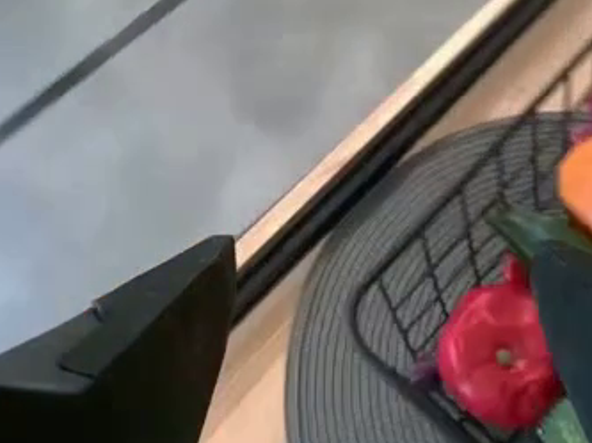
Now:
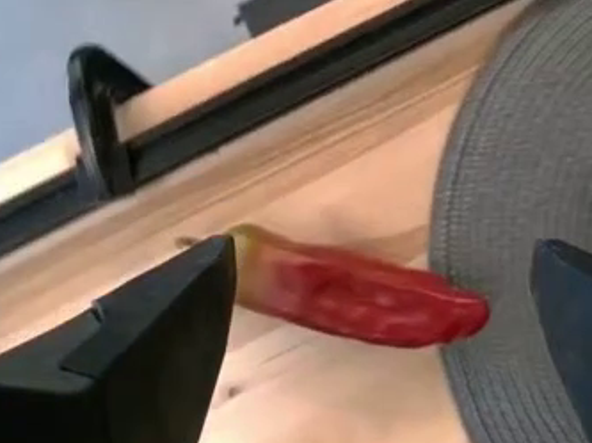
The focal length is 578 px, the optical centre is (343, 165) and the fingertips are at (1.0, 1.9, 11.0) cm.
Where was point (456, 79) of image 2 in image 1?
[277, 333]
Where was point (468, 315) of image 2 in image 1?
out of view
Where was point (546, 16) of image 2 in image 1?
[329, 264]
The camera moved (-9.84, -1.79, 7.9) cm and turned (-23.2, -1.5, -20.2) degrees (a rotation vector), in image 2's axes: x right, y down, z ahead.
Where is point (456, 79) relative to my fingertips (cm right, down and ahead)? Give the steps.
In image 1: (277, 333)
Lens distortion: small
Without the rotation = (277, 333) rotated by (23.2, 1.5, 20.2) degrees = (282, 69)
Disparity in x = 282 − 456 = -174 px
Pixels from centre = 282 − 343 = -61 px
Depth = (focal length × move right − pixels from centre × move ahead) / disparity = (578 × (-9.84) − (-61) × 7.9) / (-174) = (-5687.52 − (-481.9)) / (-174) = -5205.62 / (-174) = 29.9 cm
Right of the camera = (x − centre x) × depth / focal length = (456 − 343) × 29.9 / 578 = 5.8 cm
Down from the camera = (y − centre y) × depth / focal length = (79 − 165) × 29.9 / 578 = -4.4 cm
From the fingertips = (right, down, depth) − fingertips = (5.8, -4.4, 29.9) − (1.0, 1.9, 11.0) = (4.8, -6.3, 18.9) cm
Between the fingers? no
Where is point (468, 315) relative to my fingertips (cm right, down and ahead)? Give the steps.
In image 1: out of view, so can't triangulate
Estimated depth ≈ 25.3 cm
Right of the camera = (x − centre x) × depth / focal length = (468 − 343) × 25.3 / 578 = 5.5 cm
Down from the camera = (y − centre y) × depth / focal length = (315 − 165) × 25.3 / 578 = 6.6 cm
From the fingertips = (right, down, depth) − fingertips = (5.5, 6.6, 25.3) − (1.0, 1.9, 11.0) = (4.5, 4.7, 14.3) cm
Between the fingers? no
